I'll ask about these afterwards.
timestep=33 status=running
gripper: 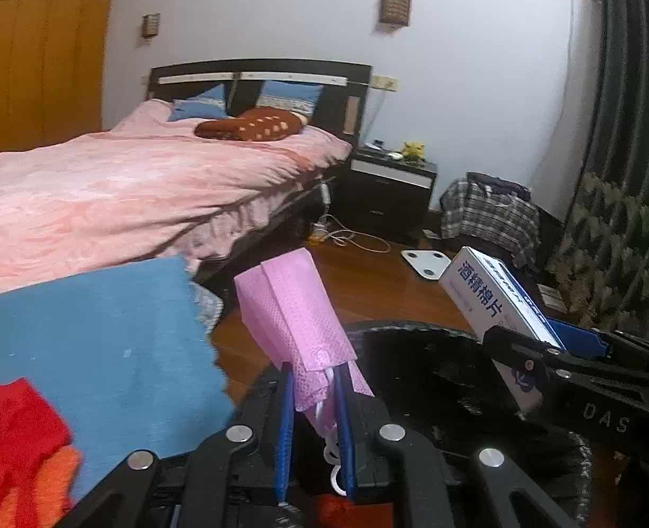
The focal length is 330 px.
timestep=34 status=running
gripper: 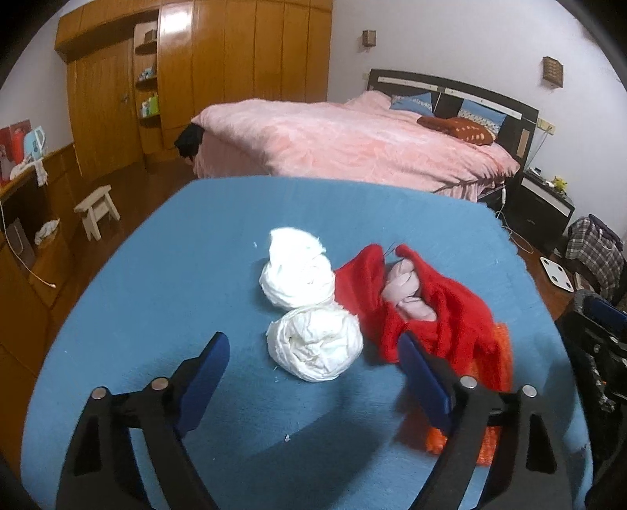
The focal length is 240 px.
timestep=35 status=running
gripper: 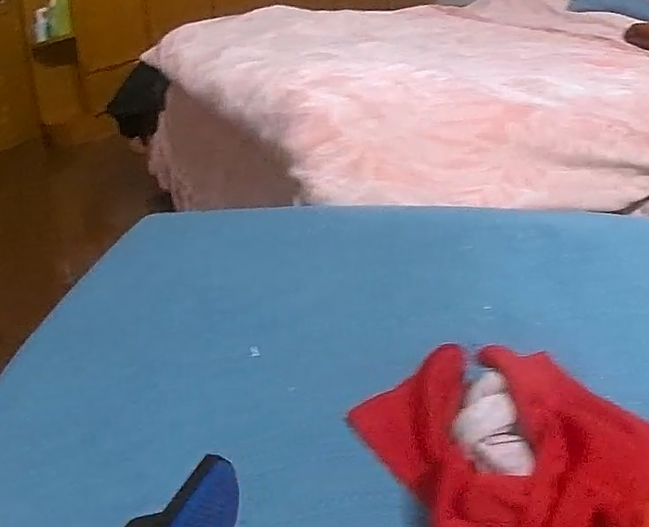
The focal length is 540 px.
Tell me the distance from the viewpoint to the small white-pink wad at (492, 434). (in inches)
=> 9.1 inches.
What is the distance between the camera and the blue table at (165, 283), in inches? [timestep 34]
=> 8.2 inches.
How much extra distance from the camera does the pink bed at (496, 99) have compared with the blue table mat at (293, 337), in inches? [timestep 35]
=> 14.0 inches.
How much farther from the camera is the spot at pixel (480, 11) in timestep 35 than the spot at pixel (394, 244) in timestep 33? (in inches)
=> 13.3 inches.
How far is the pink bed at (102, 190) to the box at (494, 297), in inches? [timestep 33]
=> 33.2 inches.
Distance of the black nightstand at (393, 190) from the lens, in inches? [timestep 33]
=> 69.2 inches.
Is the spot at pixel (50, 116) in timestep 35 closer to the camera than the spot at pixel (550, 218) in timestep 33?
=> No.
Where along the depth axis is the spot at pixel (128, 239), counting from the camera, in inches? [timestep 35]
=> 19.9 inches.
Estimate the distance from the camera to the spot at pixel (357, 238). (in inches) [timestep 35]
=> 17.9 inches.
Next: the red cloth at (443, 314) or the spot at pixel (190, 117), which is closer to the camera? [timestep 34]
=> The red cloth at (443, 314).
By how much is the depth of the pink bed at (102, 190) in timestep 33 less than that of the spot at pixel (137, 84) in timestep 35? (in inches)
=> 37.5 inches.
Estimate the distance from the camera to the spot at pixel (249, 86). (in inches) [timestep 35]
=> 32.1 inches.
